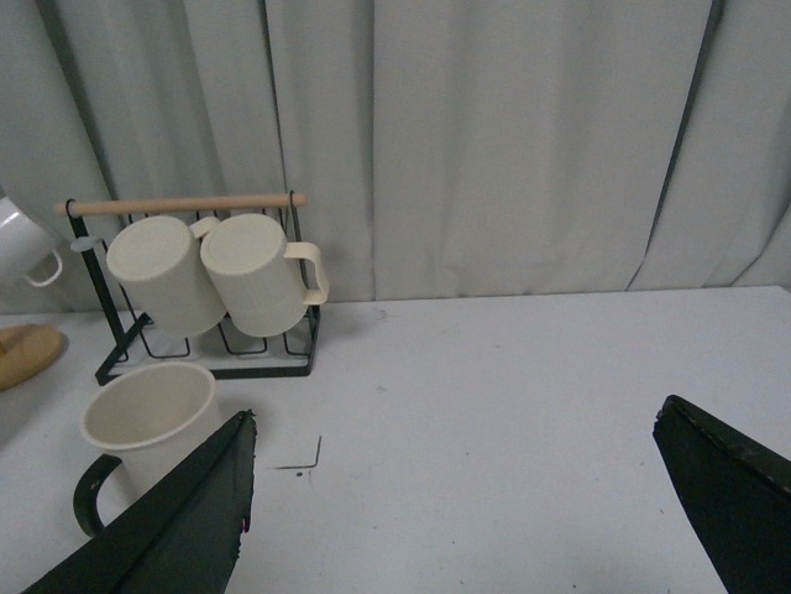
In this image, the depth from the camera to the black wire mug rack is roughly 54.1 cm.
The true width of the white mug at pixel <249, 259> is 9.3 cm.
